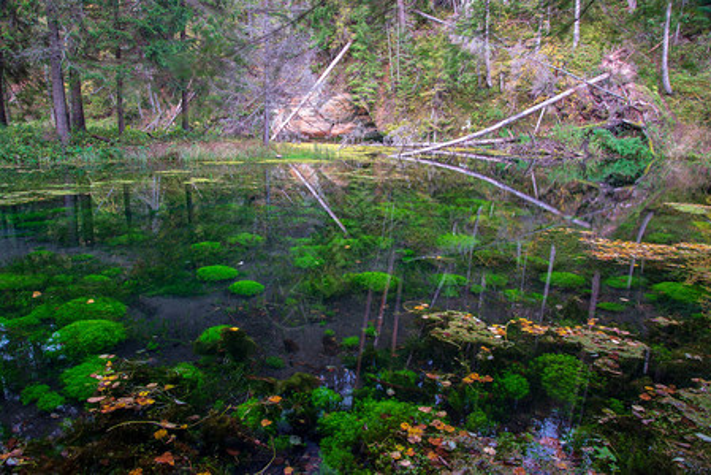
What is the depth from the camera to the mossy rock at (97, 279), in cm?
434.8
